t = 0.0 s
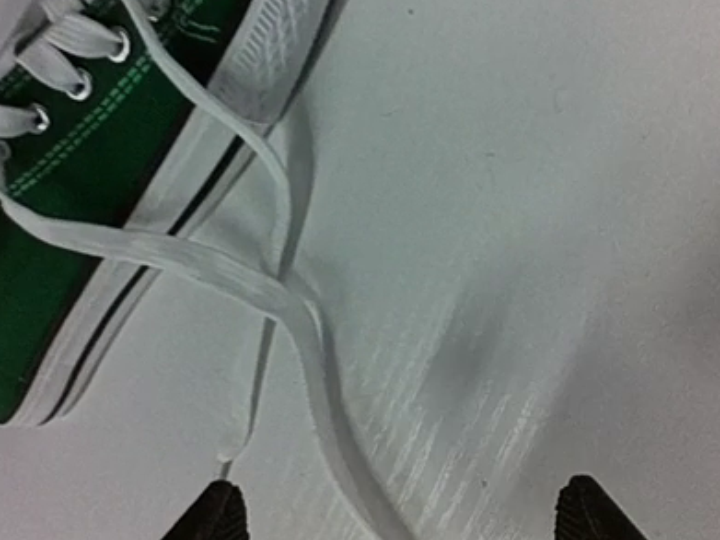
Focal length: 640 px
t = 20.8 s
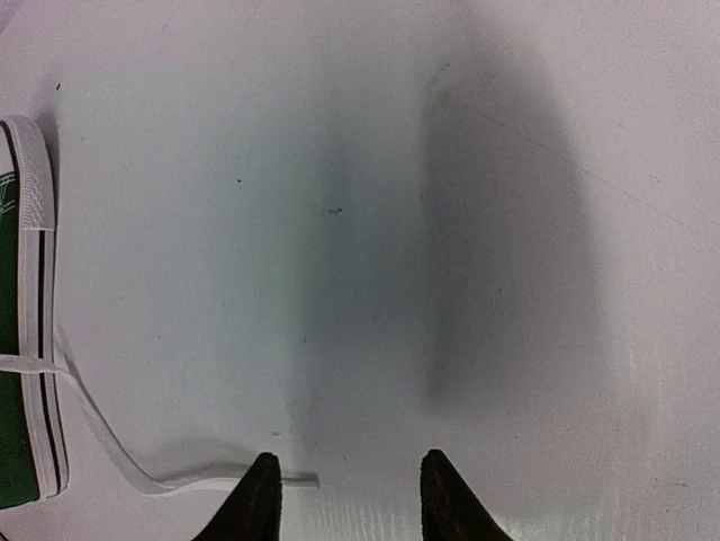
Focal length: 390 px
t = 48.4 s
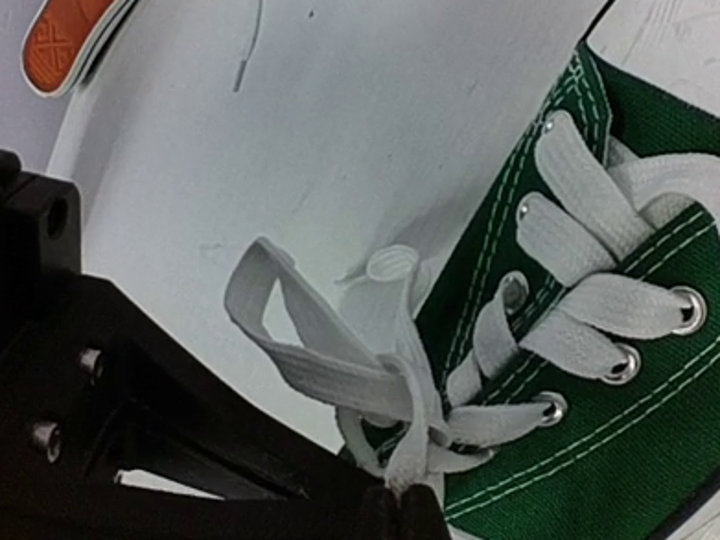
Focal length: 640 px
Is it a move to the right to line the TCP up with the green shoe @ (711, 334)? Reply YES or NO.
YES

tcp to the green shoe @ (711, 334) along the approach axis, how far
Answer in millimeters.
It's 21 mm.

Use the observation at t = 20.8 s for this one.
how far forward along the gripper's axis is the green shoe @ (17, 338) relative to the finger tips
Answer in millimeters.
It's 66 mm.

